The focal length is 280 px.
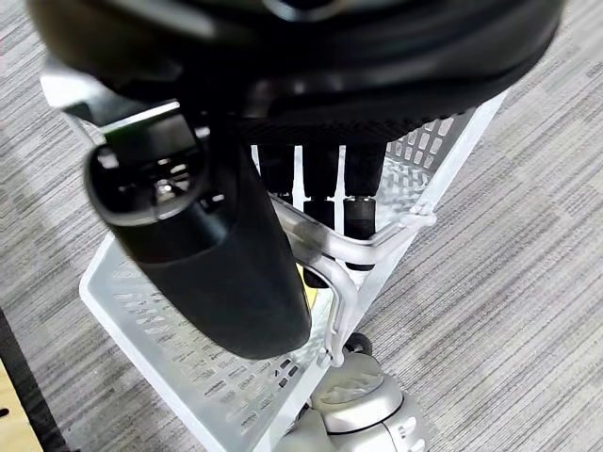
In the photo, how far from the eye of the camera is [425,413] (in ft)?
1.75

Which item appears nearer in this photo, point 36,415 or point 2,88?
point 36,415

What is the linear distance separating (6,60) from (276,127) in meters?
1.24

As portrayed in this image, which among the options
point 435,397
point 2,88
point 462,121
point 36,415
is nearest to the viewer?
point 462,121

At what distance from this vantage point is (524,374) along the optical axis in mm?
532

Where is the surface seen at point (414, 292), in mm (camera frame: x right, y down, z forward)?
(232, 119, 579)

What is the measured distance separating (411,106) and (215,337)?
73mm

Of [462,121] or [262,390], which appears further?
[262,390]

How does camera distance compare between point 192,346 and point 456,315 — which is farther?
point 456,315

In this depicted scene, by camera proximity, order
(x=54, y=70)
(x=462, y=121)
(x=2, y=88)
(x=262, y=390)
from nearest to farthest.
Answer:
(x=54, y=70)
(x=462, y=121)
(x=262, y=390)
(x=2, y=88)

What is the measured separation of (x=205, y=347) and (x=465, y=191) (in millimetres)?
586

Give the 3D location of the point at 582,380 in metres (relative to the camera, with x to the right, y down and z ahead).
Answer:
(0.527, 0.276, 0.519)

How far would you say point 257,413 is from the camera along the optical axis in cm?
25.1

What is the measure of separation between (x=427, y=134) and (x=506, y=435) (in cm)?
58.2

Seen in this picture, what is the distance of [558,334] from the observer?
540 millimetres

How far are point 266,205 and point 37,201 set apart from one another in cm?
91.8

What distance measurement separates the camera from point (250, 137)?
6.8cm

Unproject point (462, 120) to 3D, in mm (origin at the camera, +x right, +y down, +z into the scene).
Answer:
(136, -96, 239)

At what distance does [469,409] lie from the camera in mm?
530

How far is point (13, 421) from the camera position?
50.3 cm

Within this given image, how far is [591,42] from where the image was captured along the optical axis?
0.65m

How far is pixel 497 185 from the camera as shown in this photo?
604 millimetres

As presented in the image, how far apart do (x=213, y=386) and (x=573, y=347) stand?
66.2cm
